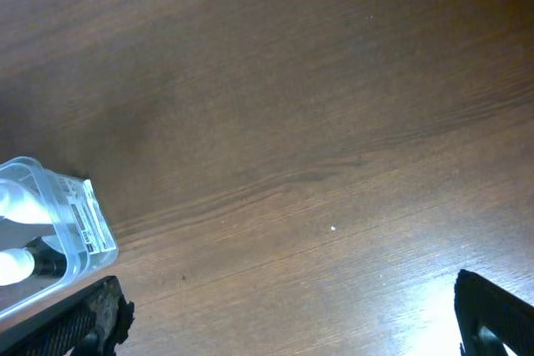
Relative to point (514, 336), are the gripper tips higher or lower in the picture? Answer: The gripper tips are higher in the picture.
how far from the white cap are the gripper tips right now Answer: The white cap is 0.304 m away.
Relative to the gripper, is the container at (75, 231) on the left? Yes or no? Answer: yes
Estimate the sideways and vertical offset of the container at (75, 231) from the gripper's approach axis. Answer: Go 0.206 m left and 0.115 m down.
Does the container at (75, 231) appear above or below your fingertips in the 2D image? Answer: In the 2D image, the container at (75, 231) is above the fingertips.
